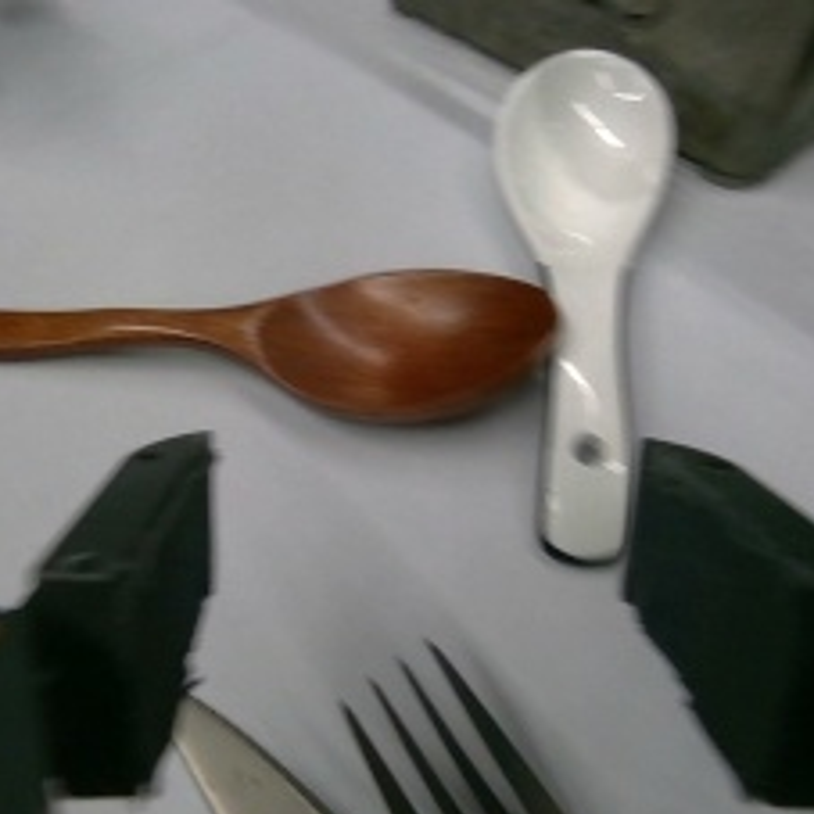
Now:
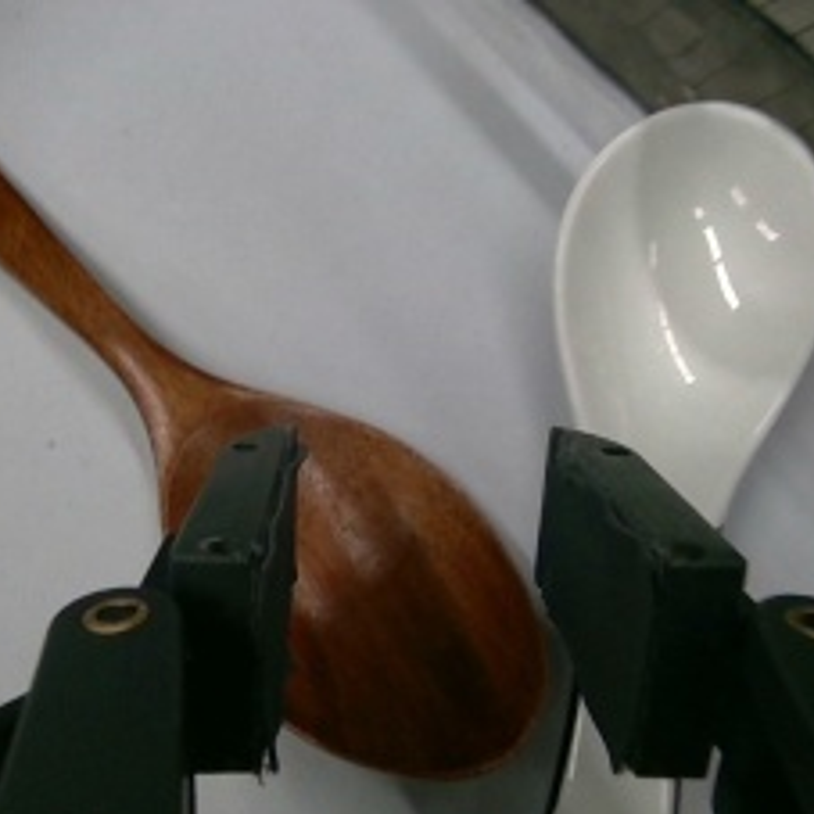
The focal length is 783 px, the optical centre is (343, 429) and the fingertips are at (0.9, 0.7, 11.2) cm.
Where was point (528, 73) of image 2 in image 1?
[459, 77]
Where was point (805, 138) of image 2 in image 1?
[634, 58]
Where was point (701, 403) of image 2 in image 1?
[603, 224]
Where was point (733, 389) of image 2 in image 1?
[622, 211]
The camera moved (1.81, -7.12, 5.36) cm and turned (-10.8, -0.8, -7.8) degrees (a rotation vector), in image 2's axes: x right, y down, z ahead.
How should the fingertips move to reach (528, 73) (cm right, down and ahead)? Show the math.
In image 1: (459, 77)
Lens distortion: small
With the camera's turn undone = (459, 77) rotated by (10.8, 0.8, 7.8) degrees = (547, -97)
Disparity in y = -97 − 73 = -170 px
Pixels from centre = -97 − 429 = -526 px
Depth = (focal length × move down − pixels from centre × move ahead) / disparity = (783 × (-7.12) − (-526) × 5.36) / (-170) = (-5574.96 − (-2819.36)) / (-170) = -2755.6 / (-170) = 16.2 cm
Right of the camera = (x − centre x) × depth / focal length = (528 − 343) × 16.2 / 783 = 3.8 cm
Down from the camera = (y − centre y) × depth / focal length = (73 − 429) × 16.2 / 783 = -7.4 cm
Offset = (right, down, depth) − fingertips = (3.8, -7.4, 16.2) − (0.9, 0.7, 11.2) = (2.9, -8.1, 5.0) cm
If I closed now, would that point be between the fingertips? no
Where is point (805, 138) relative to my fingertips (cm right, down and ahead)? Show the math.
In image 1: (634, 58)
Lens distortion: small
With the camera's turn undone = (634, 58) rotated by (10.8, 0.8, 7.8) degrees = (745, -94)
Disparity in y = -94 − 138 = -232 px
Pixels from centre = -94 − 429 = -523 px
Depth = (focal length × move down − pixels from centre × move ahead) / disparity = (783 × (-7.12) − (-523) × 5.36) / (-232) = (-5574.96 − (-2803.28)) / (-232) = -2771.68 / (-232) = 11.9 cm
Right of the camera = (x − centre x) × depth / focal length = (805 − 343) × 11.9 / 783 = 7.0 cm
Down from the camera = (y − centre y) × depth / focal length = (138 − 429) × 11.9 / 783 = -4.4 cm
Offset = (right, down, depth) − fingertips = (7.0, -4.4, 11.9) − (0.9, 0.7, 11.2) = (6.1, -5.1, 0.7) cm
If I closed now, would that point be between the fingertips? no
